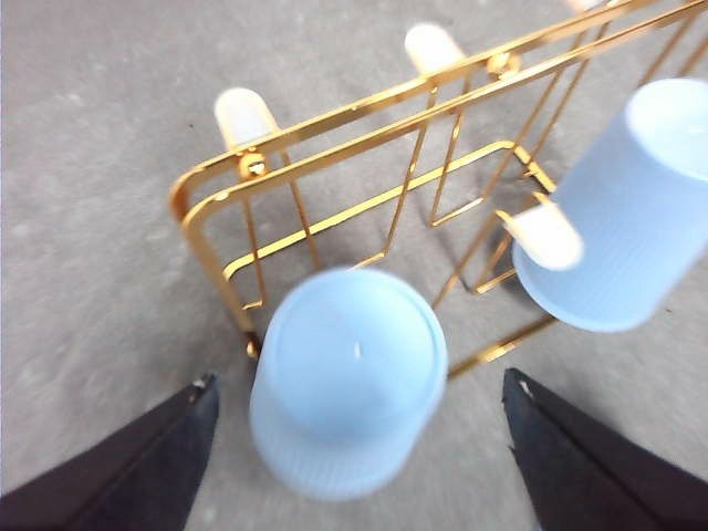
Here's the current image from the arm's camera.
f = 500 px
Where along the depth axis is the white-tipped prong at pixel (x=542, y=238), counting from the camera? In mm, please. Number only. 178
wrist cam says up or down from the gripper's centerline for the white-tipped prong at pixel (x=542, y=238)? up
Left or right of the claw is the white-tipped prong at pixel (x=542, y=238)? right
